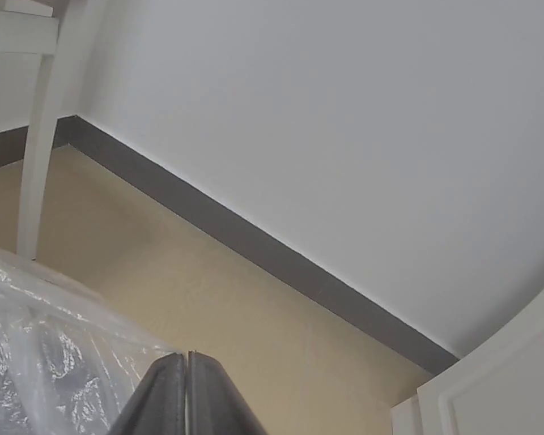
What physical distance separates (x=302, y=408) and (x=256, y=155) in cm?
51.6

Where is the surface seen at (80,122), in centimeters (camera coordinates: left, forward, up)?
(49.5, 63.6, 25.9)

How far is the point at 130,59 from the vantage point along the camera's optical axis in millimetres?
568

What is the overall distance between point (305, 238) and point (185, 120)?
1.289ft

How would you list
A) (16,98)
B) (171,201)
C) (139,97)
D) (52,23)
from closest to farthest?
(52,23)
(16,98)
(139,97)
(171,201)

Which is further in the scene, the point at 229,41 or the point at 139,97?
the point at 139,97

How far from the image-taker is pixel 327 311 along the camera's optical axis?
778 millimetres

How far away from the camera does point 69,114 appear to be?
0.609 metres

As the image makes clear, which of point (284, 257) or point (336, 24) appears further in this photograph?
point (284, 257)

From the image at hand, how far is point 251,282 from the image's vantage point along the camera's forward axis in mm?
695

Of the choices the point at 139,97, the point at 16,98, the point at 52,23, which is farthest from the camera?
the point at 139,97

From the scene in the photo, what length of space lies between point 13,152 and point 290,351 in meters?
0.762

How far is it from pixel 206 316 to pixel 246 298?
124mm

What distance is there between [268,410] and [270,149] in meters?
0.506

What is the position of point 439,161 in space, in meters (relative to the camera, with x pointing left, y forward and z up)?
(-0.357, 0.601, 0.112)

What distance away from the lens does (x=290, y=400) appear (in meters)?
0.503

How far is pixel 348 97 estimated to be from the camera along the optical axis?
1.874 ft

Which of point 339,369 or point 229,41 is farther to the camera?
point 339,369

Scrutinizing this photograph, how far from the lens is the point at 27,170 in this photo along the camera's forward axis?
0.943 feet

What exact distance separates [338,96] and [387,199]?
0.242 m

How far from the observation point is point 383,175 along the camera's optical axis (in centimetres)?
62.8

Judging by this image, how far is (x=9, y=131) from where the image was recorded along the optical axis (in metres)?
0.437

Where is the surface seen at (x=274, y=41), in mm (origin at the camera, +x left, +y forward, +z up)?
(-21, 537, 347)
